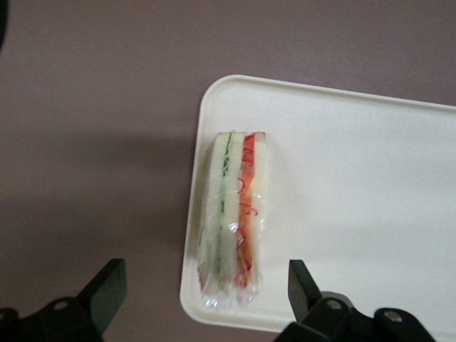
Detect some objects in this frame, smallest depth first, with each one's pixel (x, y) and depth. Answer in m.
wrapped sandwich: [233, 216]; 0.212 m
white tray: [363, 187]; 0.282 m

